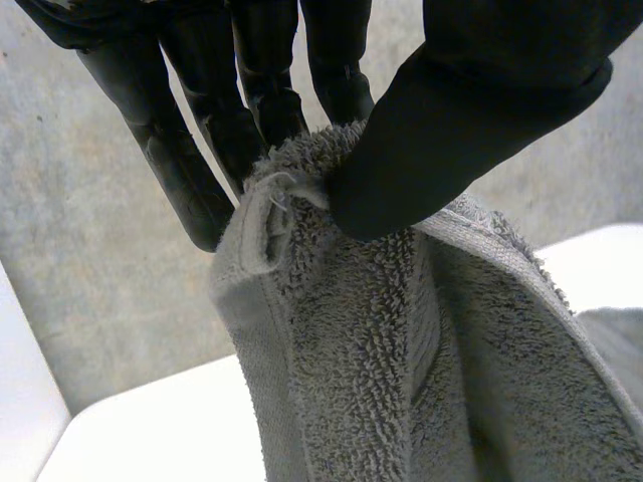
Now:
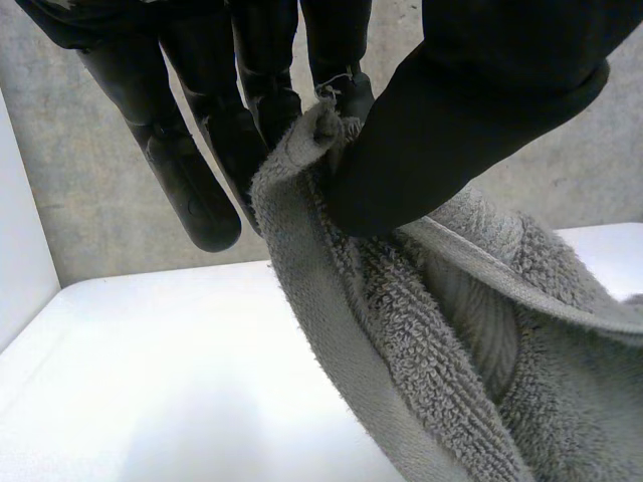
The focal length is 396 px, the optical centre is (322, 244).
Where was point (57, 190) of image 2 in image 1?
[55, 319]
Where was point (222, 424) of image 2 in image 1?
out of view
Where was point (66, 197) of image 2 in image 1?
[65, 323]
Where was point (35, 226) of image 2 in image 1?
[38, 360]
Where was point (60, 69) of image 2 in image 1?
[45, 206]
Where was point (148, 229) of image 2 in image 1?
[150, 337]
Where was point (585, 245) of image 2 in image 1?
[574, 259]
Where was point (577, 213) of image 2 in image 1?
[557, 228]
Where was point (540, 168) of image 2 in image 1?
[511, 195]
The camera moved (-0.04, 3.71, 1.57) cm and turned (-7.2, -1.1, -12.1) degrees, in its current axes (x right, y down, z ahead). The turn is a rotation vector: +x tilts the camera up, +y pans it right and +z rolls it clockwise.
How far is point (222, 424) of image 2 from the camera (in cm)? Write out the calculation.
Match in image 1: out of view, so can't triangulate
Estimated depth ≈ 37.5 cm
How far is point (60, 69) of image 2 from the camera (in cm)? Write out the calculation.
Match in image 1: (45, 206)
Lens distortion: small
With the camera's turn undone = (45, 206) rotated by (7.2, 1.1, 12.1) degrees = (68, 98)
Disparity in y = 98 − 69 = 29 px
Pixels from centre = 98 − 244 = -146 px
Depth = (focal length × move down − pixels from centre × move ahead) ÷ disparity = (396 × 3.71 − (-146) × 1.57) ÷ 29 = (1469.16 − (-229.22)) ÷ 29 = 1698.38 ÷ 29 = 58.6 cm
